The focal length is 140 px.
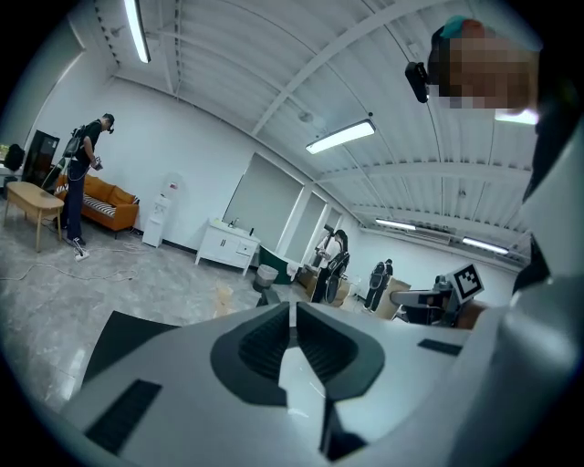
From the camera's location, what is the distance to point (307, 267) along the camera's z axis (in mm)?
3596

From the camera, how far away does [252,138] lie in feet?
8.54

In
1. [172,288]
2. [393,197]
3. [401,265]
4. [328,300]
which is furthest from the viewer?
[401,265]

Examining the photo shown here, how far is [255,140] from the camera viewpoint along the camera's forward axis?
266.0cm

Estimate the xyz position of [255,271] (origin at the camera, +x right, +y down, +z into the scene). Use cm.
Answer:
(-84.2, 86.9, 310.4)

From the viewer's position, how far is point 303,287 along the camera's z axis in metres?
3.36

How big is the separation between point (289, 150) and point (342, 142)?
1587mm

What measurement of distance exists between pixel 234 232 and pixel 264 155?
6.132 ft

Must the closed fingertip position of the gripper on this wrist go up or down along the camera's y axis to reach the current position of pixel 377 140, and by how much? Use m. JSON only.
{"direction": "up", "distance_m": 1.432}

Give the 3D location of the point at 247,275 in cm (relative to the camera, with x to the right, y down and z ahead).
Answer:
(-90.5, 83.5, 268.5)

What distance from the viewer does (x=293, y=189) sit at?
136.92 inches

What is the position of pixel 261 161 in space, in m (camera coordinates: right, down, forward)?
(-0.695, -1.650, 2.883)

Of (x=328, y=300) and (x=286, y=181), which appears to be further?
(x=286, y=181)

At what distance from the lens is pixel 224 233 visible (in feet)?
7.33

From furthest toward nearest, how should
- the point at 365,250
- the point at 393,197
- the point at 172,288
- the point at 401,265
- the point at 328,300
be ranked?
the point at 365,250
the point at 401,265
the point at 393,197
the point at 328,300
the point at 172,288

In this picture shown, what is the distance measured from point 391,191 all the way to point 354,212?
65.16 inches

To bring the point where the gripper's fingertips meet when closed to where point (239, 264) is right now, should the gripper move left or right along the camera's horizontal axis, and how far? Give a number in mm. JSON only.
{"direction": "left", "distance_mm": 1017}

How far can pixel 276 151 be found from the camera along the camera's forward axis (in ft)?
8.94

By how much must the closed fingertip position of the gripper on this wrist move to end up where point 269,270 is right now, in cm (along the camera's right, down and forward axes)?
(-42.6, 62.4, 239.7)

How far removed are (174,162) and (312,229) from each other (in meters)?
3.70

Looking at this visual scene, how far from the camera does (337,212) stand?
4468 millimetres

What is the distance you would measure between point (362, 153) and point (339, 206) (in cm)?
248.4

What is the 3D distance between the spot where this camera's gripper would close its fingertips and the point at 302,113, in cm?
199.8

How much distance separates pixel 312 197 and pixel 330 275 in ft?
8.02

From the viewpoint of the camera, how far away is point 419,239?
3.21 meters

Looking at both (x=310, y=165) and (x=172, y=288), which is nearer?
(x=172, y=288)

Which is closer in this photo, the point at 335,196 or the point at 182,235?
the point at 182,235
